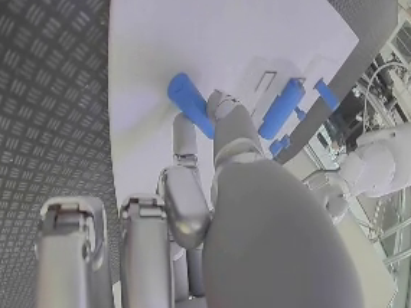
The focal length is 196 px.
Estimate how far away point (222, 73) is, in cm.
13.7
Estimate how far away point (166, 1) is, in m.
0.074
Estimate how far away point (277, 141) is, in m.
0.343
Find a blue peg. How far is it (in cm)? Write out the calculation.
Location: (188, 104)
Endpoints: (184, 114), (204, 98)
Size in the image = √((204 - 184)² + (114 - 98)²) = 26 px
Physical size ≈ 1.6 cm
Distance from the camera = focal length × physical size / size in the image = 196 × 1.6 / 26 = 12.1 cm
